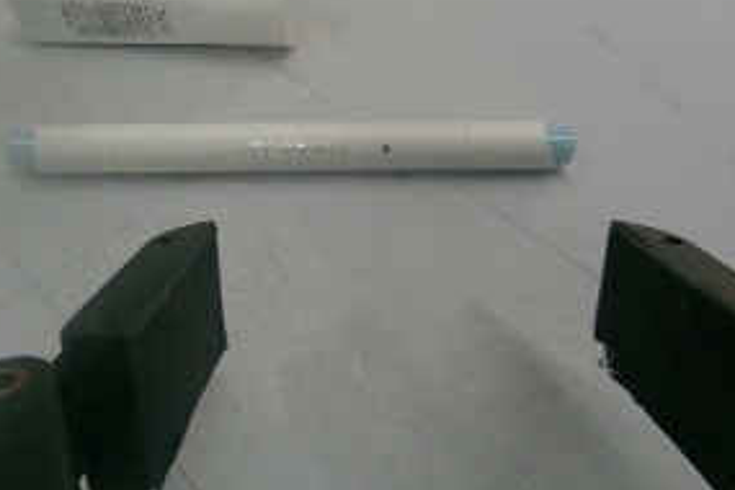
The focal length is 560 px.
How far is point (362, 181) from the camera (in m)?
0.150
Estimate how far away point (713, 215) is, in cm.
14.4
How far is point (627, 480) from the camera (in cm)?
10.7
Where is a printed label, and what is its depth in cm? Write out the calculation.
Position in the image: (153, 3)
Edges: (65, 20), (171, 20)
Apparent span = 171 - 65 = 106 px
True span ~ 3.5 cm
Depth = focal length * true span / apparent span = 560 * 3.5 / 106 = 18.5 cm
